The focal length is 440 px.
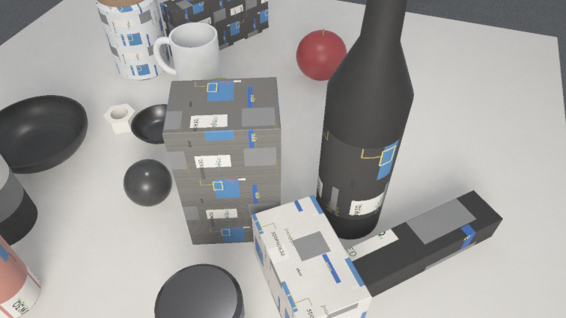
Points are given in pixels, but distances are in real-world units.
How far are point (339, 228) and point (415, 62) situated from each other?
374mm

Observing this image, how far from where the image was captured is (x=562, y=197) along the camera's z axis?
0.55 metres

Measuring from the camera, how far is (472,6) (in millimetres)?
2345

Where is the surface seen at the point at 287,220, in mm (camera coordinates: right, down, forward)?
(4, 60, 429)

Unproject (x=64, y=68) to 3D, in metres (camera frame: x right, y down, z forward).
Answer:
(-0.362, -0.150, 0.722)

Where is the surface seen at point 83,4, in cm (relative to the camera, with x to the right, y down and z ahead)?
(-39.6, -30.7, 86.6)

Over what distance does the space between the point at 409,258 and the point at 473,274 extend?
0.281 feet

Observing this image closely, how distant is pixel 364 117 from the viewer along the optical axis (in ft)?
1.21

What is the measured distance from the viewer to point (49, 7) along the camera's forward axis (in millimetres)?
2337

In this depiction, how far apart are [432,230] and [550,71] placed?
428 mm

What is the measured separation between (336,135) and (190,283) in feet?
0.59

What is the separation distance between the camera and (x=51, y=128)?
0.62 m

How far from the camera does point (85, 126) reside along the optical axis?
0.57 meters

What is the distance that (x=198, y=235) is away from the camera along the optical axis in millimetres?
483

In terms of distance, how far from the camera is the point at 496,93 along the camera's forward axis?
0.68 m

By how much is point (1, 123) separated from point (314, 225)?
0.46 meters

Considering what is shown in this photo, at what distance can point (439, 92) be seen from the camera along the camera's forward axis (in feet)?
2.24
